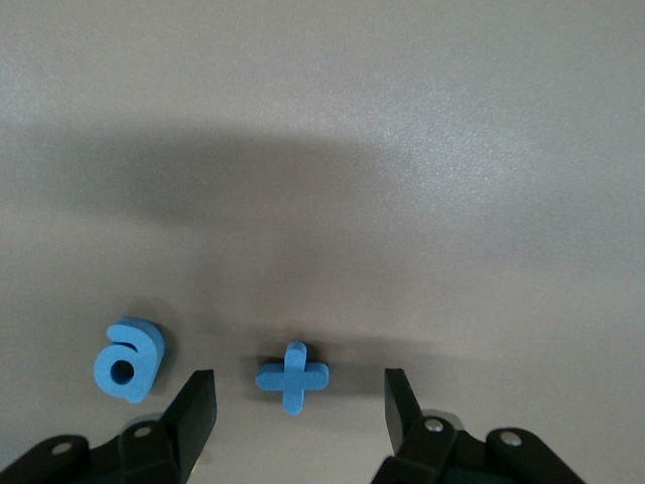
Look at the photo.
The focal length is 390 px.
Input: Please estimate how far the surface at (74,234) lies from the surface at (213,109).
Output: The distance is about 7.5 cm.
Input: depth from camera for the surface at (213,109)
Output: It's 14.5 cm away.
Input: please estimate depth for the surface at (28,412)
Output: Its depth is about 17.0 cm.
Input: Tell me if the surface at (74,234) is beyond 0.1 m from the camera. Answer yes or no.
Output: Yes.
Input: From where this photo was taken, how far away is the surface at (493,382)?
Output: 16.8 cm or so.
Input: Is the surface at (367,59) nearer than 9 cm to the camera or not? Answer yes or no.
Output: No.
